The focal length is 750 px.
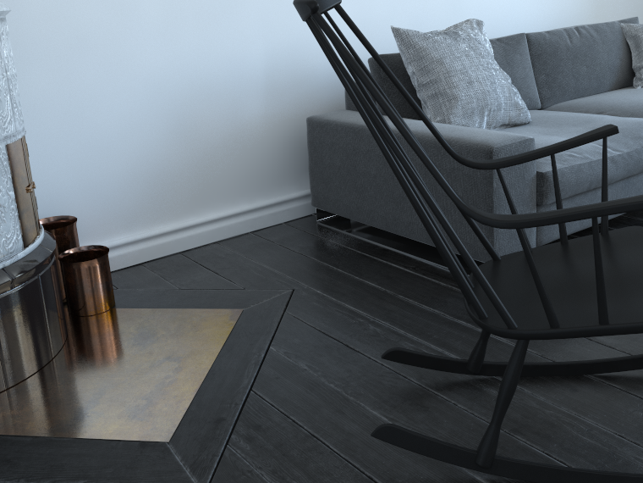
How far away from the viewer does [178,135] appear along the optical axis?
2.97 metres

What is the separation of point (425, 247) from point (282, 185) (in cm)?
76

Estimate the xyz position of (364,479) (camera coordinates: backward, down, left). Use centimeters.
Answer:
(-164, 50, -9)

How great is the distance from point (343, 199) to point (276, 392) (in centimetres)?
125

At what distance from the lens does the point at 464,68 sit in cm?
293

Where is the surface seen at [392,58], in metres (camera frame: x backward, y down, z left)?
(-3.09, -0.76, -0.30)

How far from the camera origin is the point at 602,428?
1.77 m

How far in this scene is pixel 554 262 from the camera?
70.3 inches

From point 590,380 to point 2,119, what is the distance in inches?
67.3

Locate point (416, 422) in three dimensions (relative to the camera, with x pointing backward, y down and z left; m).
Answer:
(-1.83, 0.43, -0.22)

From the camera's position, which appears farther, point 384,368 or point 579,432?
point 384,368

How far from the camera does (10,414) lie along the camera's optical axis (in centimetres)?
196

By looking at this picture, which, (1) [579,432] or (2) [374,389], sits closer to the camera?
(1) [579,432]

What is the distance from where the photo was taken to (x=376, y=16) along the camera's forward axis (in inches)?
136

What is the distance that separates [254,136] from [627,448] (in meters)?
1.99

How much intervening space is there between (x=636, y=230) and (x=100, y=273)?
1652 millimetres

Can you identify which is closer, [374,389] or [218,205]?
[374,389]

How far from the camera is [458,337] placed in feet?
7.31

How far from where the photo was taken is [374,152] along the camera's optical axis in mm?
2851

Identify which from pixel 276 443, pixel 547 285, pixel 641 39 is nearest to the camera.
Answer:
pixel 547 285

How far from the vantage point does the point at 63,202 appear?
9.03 feet

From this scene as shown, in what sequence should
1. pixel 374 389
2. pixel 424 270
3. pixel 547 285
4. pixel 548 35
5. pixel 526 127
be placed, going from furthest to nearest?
pixel 548 35, pixel 526 127, pixel 424 270, pixel 374 389, pixel 547 285

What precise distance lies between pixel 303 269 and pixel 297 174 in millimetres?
692
